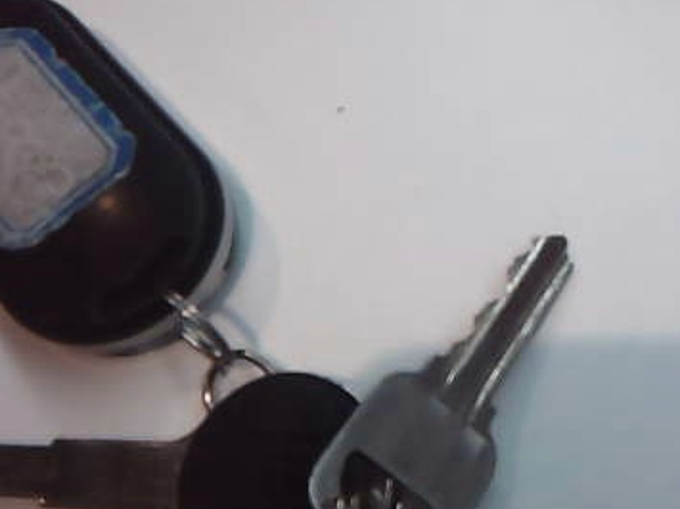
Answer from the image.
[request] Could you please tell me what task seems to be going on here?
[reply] The camera seems to be positioned over a bunch of keys, perhaps to pick it up.
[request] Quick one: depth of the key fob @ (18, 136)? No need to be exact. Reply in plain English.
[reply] It's roughly 14 centimeters from the lens.
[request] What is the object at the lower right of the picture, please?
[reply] A metal key
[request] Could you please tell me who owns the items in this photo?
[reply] I can't tell from the photo.
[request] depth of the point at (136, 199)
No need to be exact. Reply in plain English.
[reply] 13 centimeters, roughly.
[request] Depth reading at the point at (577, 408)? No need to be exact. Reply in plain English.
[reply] About 12 centimeters from the camera.
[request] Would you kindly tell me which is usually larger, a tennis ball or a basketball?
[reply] A basketball
